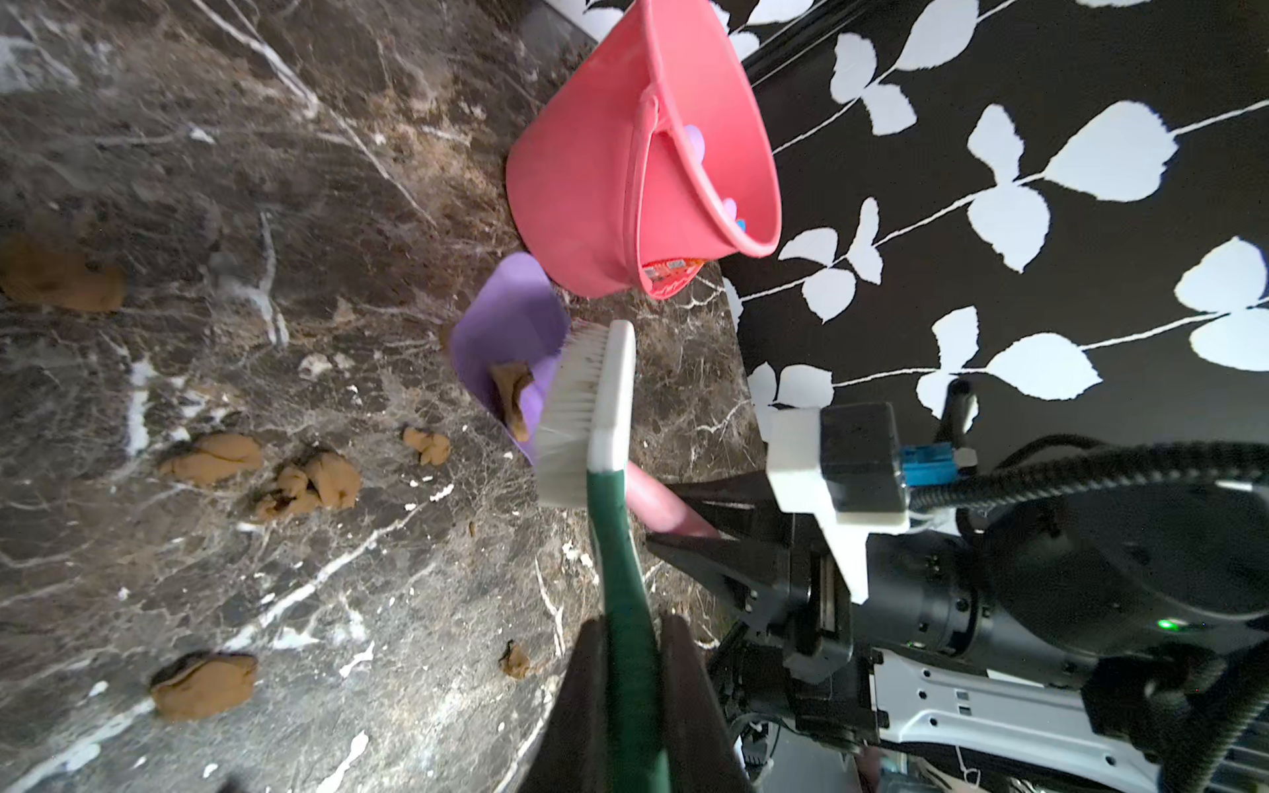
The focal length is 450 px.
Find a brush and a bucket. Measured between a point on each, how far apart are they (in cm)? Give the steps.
Brush: pixel (583, 431), depth ≈ 13.0 cm
Bucket: pixel (615, 193), depth ≈ 30.2 cm
Difference across the image ≈ 13.4 cm
Depth difference = 30.2 − 13.0 = 17.2 cm
Straight-line distance = √(difference across the image² + depth difference²) = √(13.4² + 17.2²) = 21.8 cm
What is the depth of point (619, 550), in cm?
10.2
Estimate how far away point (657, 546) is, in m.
0.252
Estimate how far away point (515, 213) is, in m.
0.378
